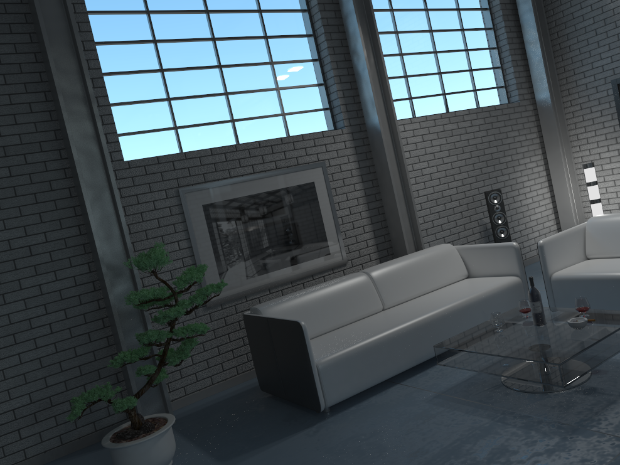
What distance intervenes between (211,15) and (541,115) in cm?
430

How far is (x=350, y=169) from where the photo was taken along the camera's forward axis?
18.1ft

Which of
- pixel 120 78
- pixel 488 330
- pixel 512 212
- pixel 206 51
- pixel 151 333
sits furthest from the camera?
pixel 512 212

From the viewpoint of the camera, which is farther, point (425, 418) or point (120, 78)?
point (120, 78)

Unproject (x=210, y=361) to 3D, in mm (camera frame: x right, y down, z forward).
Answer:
(-825, 1073, 4618)

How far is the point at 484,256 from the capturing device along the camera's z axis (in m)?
4.95

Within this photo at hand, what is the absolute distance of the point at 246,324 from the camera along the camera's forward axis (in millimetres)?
4201

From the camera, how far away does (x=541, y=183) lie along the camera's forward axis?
7.12 m

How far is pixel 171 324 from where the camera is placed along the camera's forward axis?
325 centimetres

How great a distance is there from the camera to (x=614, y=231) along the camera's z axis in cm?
458

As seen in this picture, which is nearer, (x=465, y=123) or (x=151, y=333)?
(x=151, y=333)

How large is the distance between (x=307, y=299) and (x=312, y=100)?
7.37 ft

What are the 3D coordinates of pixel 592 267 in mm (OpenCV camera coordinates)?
(2234, 273, 4386)

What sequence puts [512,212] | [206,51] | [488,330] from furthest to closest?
[512,212], [206,51], [488,330]

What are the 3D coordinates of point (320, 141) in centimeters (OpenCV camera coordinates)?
(11, -88, 536)

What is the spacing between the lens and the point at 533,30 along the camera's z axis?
6.84 metres

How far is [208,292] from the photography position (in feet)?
10.7

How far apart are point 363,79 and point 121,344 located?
10.8 feet

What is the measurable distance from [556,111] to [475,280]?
3348 mm

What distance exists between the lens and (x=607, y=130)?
6682mm

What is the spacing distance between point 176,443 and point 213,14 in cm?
365

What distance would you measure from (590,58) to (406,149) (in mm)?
2727
